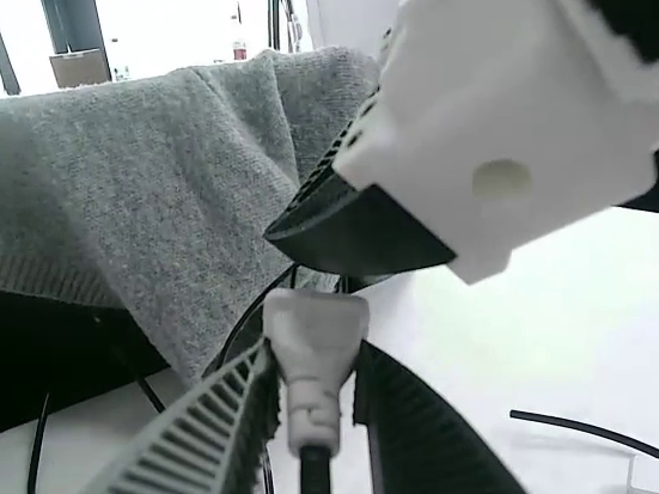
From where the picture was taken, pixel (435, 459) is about 8.9 centimeters away.
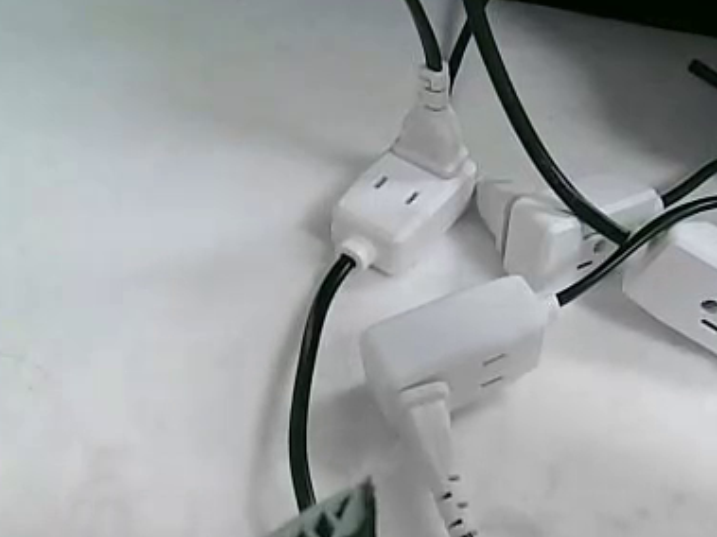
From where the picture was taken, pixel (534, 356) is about 23.5 centimeters away.
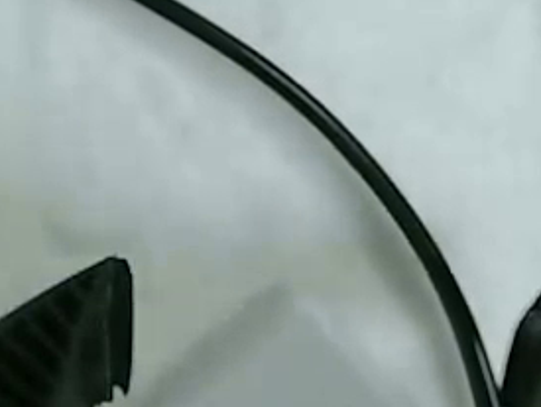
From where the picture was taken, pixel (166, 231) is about 14.3 centimeters away.
